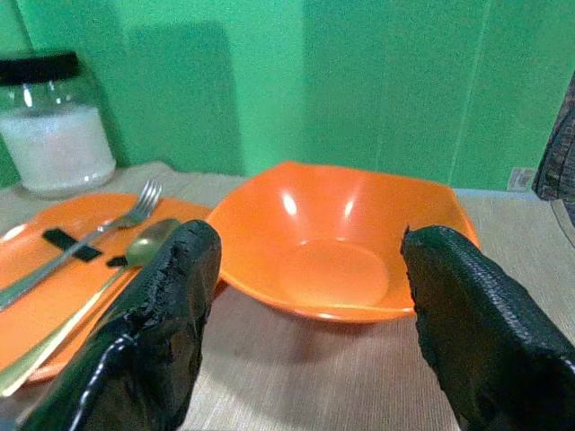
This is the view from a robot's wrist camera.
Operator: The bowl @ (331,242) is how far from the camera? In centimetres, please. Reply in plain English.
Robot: Seen from the camera, the bowl @ (331,242) lies at a depth of 34.3 centimetres.
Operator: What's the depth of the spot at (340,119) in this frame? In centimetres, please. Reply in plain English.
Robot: The spot at (340,119) appears at a camera distance of 42.7 centimetres.
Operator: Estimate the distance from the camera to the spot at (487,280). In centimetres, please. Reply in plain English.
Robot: The spot at (487,280) is at a depth of 6.8 centimetres.
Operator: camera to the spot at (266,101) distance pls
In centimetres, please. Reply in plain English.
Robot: Seen from the camera, the spot at (266,101) lies at a depth of 44.1 centimetres.
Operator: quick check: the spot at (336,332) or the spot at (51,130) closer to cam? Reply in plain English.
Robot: In this photo, of the spot at (336,332) and the spot at (51,130), the one closer to the camera is the spot at (336,332).
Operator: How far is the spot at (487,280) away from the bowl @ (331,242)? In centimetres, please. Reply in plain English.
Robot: A string stretched from the spot at (487,280) to the bowl @ (331,242) would measure 27.5 centimetres.
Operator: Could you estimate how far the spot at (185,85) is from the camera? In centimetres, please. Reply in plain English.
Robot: From the viewpoint of this photo, the spot at (185,85) is 46.1 centimetres away.
